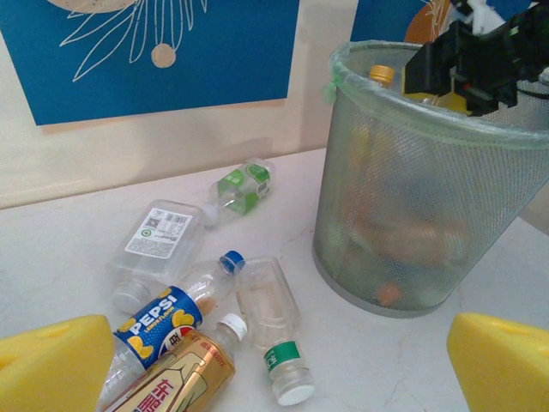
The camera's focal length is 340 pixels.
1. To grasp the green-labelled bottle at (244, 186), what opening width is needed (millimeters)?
70 mm
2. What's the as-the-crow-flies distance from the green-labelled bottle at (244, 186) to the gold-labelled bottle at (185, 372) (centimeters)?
30.7 cm
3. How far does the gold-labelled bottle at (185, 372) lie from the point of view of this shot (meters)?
0.299 m
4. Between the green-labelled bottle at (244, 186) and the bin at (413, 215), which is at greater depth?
the green-labelled bottle
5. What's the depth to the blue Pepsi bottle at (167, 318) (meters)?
0.346 m
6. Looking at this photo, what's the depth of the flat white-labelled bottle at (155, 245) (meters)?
0.432 m
